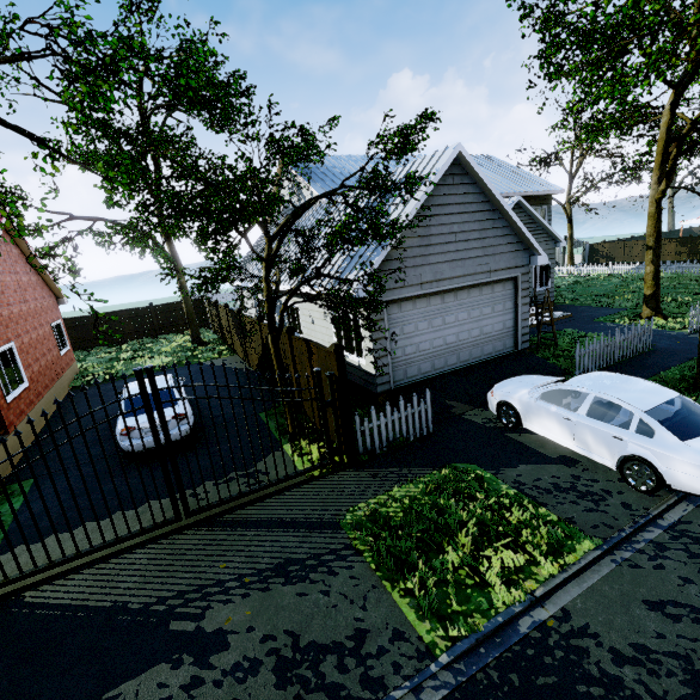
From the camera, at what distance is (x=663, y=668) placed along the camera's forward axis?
3.91 m

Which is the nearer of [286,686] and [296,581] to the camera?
[286,686]

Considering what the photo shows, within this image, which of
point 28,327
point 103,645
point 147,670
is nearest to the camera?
point 147,670

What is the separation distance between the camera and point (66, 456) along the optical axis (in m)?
9.91

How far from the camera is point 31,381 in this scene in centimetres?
1233

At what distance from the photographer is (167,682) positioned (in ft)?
14.0

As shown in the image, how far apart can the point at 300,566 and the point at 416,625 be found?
1.85 m

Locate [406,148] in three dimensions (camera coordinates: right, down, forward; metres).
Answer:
(1.36, -4.83, 9.25)

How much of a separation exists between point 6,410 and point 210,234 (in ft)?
26.0

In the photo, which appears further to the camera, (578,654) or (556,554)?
(556,554)

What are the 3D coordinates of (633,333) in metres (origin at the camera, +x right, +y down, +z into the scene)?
(9.23, -0.53, 12.44)

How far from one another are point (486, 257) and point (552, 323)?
14.2 feet

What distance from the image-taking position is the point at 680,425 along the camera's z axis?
21.1ft

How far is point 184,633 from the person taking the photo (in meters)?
4.82

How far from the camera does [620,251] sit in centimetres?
4103

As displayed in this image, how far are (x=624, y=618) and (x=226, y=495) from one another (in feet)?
21.4

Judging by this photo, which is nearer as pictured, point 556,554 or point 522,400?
point 556,554

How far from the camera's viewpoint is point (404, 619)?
4737mm

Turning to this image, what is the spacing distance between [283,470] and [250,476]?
71 cm

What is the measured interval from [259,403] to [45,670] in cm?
787

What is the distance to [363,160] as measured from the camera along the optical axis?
22123 mm

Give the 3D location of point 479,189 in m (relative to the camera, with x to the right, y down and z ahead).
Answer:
(3.67, -4.55, 10.89)

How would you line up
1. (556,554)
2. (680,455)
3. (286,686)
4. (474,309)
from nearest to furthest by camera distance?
1. (286,686)
2. (556,554)
3. (680,455)
4. (474,309)
